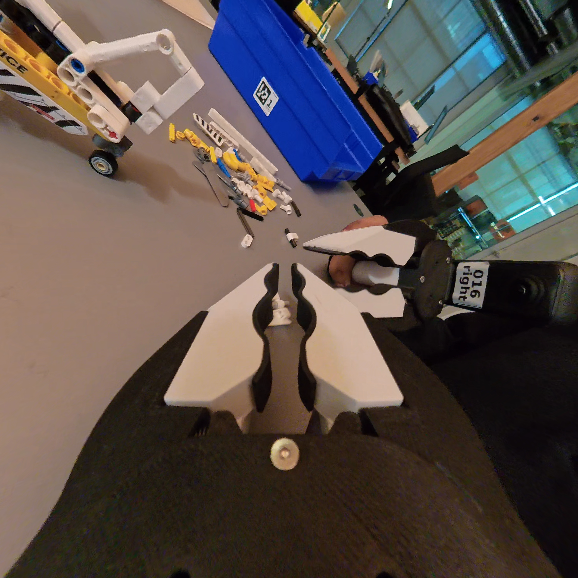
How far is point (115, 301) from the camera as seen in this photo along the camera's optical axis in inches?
5.18

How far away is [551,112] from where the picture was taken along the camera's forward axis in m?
1.869

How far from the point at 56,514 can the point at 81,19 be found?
0.362 m

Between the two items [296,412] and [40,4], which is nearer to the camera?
[40,4]

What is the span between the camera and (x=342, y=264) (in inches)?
9.78

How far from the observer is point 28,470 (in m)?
0.087

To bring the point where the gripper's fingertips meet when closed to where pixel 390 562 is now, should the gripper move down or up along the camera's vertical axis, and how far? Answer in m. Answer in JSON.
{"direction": "down", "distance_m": 0.057}

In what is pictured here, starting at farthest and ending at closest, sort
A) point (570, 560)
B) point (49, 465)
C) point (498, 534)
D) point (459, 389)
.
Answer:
point (459, 389) → point (570, 560) → point (49, 465) → point (498, 534)

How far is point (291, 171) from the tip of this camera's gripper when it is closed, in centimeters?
28.5

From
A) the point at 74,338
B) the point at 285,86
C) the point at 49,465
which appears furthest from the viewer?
the point at 285,86

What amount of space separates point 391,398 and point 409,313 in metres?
0.164

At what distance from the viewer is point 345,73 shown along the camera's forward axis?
4.308 ft

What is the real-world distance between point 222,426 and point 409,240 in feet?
0.629

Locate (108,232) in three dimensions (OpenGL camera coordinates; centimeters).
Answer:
(-10.9, 3.4, -14.6)

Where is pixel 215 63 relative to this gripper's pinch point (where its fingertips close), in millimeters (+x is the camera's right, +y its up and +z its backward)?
(-115, 338, -226)

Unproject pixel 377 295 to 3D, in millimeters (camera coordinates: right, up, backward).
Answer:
(68, -5, -186)

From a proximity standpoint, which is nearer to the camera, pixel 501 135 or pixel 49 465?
pixel 49 465

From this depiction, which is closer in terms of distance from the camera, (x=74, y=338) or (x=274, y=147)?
(x=74, y=338)

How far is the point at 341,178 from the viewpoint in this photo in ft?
1.453

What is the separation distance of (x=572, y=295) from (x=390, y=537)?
199 mm

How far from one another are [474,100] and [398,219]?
4.461 metres

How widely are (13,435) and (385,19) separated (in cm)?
699.6

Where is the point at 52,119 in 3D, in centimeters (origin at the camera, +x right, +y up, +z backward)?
(-12.5, 9.0, -12.8)

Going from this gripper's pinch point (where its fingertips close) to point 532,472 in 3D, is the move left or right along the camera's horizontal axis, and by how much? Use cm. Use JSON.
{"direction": "right", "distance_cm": 19.8}

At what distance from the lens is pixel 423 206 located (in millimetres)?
2128

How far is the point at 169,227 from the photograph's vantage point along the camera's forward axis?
0.178m

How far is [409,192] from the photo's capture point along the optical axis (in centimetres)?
201.7
